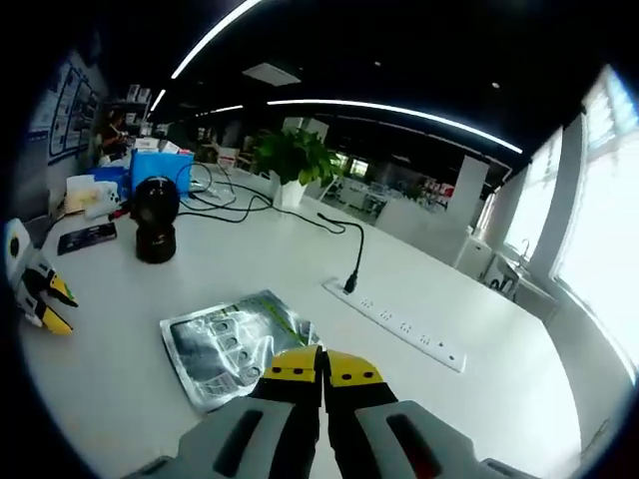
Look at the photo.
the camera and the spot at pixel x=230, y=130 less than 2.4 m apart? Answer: no
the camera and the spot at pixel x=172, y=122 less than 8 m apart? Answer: yes
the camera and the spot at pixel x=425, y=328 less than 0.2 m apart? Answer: no
